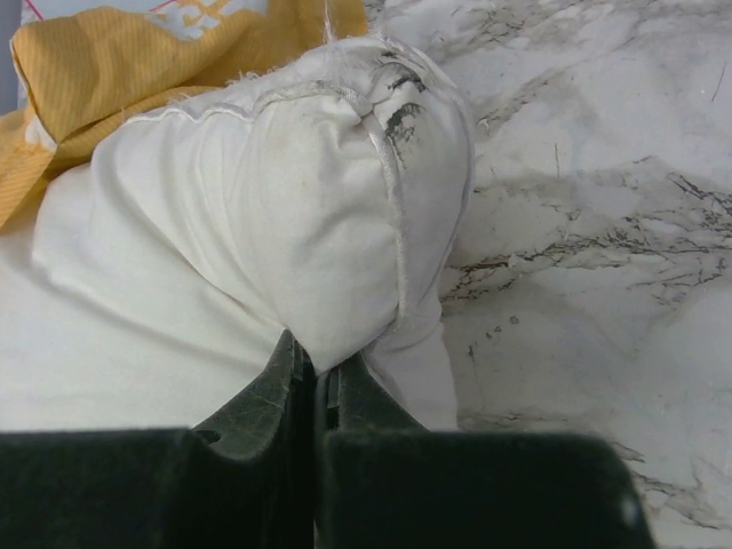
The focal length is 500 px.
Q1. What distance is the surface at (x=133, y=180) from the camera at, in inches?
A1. Approx. 6.4in.

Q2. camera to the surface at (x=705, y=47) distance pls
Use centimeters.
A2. Approx. 26.3cm.

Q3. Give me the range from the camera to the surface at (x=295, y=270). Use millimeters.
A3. Approx. 112mm.

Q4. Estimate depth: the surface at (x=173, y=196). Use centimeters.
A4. Approx. 15.1cm.

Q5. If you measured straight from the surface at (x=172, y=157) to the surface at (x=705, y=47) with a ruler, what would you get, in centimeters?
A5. Approx. 27.3cm.

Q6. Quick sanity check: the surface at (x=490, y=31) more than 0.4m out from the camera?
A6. No.

